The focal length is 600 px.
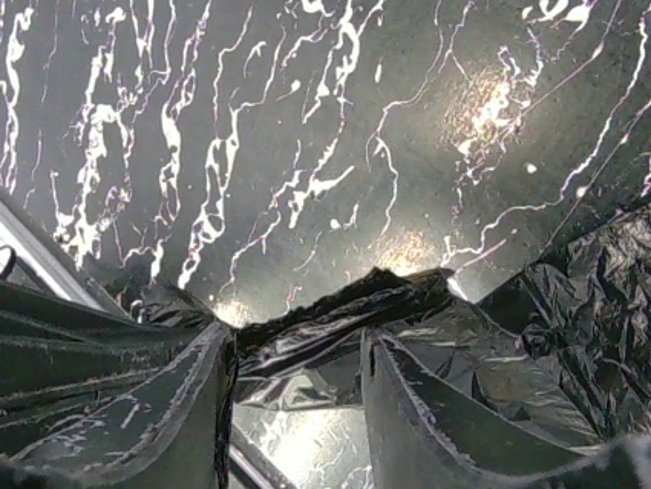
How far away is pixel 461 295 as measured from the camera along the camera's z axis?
344 millimetres

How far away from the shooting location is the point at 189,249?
1.530ft

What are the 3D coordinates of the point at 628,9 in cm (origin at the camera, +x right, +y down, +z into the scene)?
(13.6, -10.5, 27.4)

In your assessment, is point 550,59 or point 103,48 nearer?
point 550,59

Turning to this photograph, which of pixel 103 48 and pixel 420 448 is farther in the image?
pixel 103 48

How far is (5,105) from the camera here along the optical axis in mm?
580

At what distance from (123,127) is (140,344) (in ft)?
1.205

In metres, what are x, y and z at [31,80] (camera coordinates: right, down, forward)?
(-0.272, -0.151, 0.546)

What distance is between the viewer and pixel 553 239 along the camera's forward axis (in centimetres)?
31.0

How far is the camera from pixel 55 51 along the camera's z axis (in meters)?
0.517

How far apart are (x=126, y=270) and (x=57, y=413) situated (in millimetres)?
397

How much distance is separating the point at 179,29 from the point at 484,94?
9.09 inches

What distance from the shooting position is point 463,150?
32.8cm

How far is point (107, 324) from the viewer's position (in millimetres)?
172

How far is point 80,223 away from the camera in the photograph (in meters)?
0.544

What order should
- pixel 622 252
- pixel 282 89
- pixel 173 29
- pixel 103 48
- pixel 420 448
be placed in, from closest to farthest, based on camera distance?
pixel 420 448 < pixel 622 252 < pixel 282 89 < pixel 173 29 < pixel 103 48

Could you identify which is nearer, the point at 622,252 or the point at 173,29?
the point at 622,252

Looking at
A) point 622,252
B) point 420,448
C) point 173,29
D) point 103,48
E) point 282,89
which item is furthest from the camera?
point 103,48

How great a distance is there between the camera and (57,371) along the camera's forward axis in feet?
0.446

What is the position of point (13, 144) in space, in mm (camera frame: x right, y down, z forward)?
(-310, -99, 584)

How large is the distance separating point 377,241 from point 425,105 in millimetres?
85

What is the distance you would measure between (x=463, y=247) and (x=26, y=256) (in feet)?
1.516

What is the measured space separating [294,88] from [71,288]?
12.62 inches
